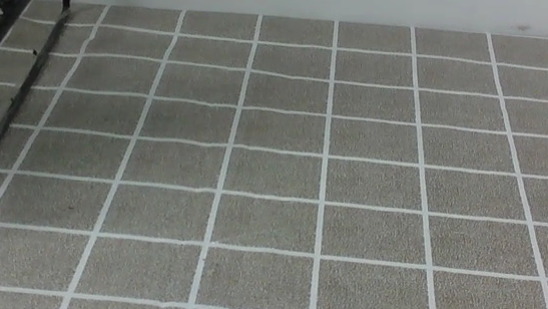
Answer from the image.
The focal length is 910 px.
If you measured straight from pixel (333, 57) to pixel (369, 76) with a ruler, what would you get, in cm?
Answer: 2.9cm.
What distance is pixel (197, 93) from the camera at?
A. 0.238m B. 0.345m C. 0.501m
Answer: C.
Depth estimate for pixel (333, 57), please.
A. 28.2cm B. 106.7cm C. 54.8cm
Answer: C.
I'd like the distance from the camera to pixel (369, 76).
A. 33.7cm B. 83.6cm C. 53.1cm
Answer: C.
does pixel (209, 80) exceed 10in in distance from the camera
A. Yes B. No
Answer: A.
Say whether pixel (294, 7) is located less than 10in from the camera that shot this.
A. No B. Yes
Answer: A.
